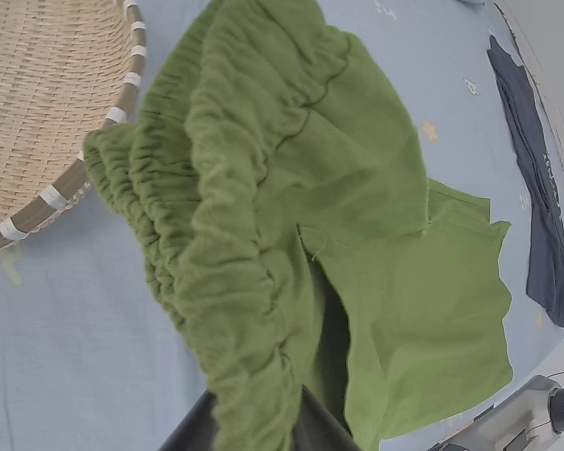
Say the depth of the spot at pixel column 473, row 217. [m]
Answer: Close to 0.351 meters.
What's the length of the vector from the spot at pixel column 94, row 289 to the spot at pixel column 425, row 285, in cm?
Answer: Looks like 32.1 centimeters.
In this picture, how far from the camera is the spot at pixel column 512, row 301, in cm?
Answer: The spot at pixel column 512, row 301 sits about 39.7 centimeters away.
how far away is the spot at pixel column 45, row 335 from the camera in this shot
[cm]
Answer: It's about 16.1 centimeters away.
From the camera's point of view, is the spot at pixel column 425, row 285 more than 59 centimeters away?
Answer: No.
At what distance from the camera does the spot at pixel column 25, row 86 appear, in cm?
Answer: Somewhere near 17.8 centimeters.
